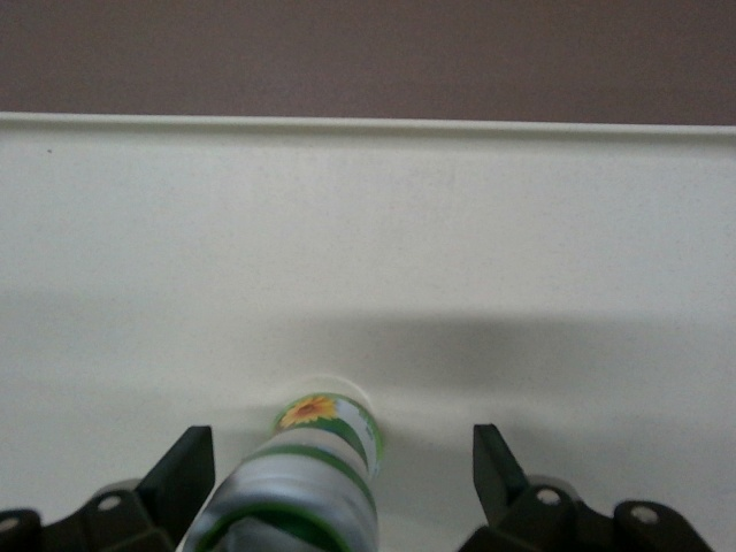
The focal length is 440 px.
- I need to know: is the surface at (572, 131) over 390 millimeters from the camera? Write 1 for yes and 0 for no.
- 0
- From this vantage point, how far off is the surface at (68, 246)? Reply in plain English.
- The camera sees the surface at (68, 246) at a depth of 20.4 centimeters.
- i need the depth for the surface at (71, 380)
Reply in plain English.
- The surface at (71, 380) appears at a camera distance of 20.7 centimeters.
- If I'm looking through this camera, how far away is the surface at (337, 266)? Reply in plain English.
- The camera is separated from the surface at (337, 266) by 19.8 centimeters.
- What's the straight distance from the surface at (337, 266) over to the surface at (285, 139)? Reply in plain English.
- The distance of the surface at (337, 266) from the surface at (285, 139) is about 6.1 centimeters.
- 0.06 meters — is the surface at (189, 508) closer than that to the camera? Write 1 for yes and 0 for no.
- 0
